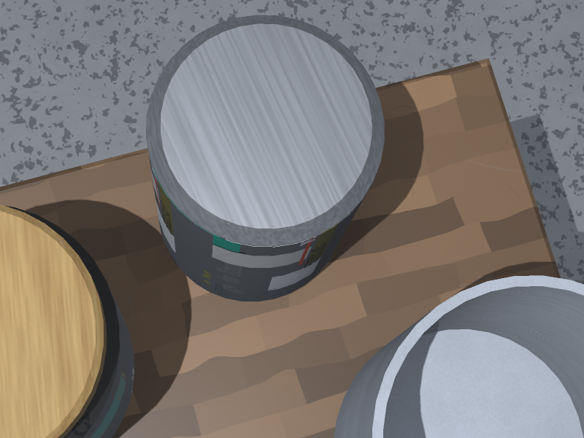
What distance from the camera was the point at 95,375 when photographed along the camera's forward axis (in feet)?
1.19

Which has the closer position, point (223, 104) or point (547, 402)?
point (223, 104)

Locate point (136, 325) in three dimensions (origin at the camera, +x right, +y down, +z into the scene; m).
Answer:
(-0.055, 0.038, 0.480)

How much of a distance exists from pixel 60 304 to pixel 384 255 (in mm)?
159

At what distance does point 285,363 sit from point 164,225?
3.09 inches

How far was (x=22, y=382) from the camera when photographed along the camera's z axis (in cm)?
36.0

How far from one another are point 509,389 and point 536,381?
10 mm

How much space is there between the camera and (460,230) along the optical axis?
49.5 centimetres

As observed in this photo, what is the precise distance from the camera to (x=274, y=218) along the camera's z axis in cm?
36.7

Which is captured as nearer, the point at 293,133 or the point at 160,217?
the point at 293,133

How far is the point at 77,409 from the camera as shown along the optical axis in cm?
36.1

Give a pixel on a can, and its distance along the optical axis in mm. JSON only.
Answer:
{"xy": [260, 153], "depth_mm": 370}

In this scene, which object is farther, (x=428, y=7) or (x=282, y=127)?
(x=428, y=7)

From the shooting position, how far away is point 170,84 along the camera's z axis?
372mm

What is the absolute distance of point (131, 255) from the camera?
485 mm

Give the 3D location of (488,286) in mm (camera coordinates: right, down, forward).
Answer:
(55, 19, 379)

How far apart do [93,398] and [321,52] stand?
115 mm

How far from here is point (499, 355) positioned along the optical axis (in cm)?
48.3
